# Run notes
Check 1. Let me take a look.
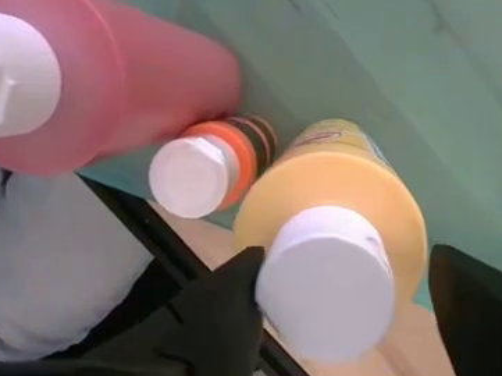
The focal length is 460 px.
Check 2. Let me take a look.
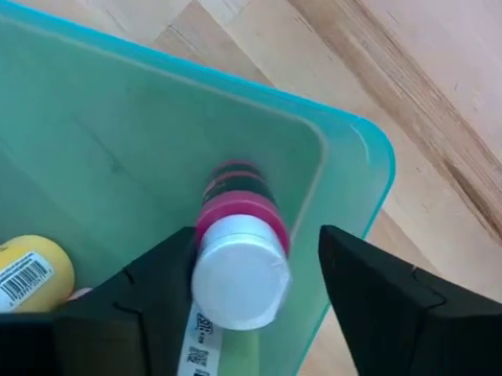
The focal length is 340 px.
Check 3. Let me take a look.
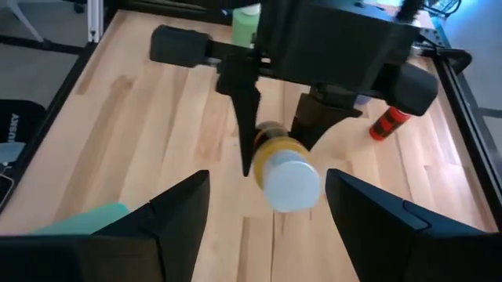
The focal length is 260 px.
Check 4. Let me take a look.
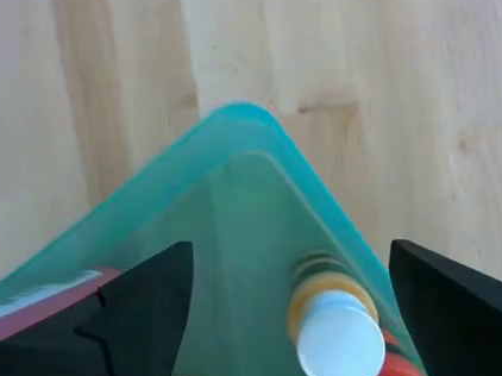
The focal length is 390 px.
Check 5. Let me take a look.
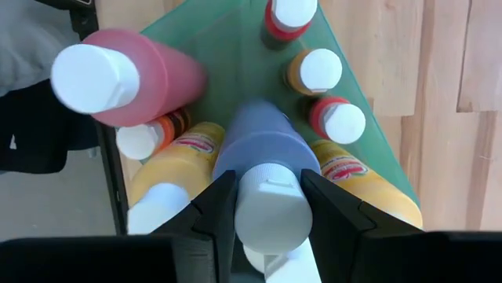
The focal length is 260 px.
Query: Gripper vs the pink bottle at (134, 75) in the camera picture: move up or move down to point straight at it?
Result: up
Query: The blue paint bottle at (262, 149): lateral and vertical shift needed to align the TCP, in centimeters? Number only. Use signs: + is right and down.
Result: -0.5, -1.3
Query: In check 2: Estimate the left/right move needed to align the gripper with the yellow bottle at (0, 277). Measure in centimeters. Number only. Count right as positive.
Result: -12.0
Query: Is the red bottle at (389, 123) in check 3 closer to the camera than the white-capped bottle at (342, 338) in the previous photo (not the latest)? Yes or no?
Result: no
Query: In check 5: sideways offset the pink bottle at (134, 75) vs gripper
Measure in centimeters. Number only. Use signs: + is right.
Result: -6.4
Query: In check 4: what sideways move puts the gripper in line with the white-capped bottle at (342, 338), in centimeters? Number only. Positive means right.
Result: 1.3
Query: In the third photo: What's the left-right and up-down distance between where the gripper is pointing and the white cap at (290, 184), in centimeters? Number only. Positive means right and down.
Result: 0.8, 0.5
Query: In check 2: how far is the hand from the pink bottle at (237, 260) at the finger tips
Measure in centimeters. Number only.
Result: 2.0
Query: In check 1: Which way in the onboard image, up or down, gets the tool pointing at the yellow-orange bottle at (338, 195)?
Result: up
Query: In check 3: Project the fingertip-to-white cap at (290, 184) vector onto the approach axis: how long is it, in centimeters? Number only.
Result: 0.6
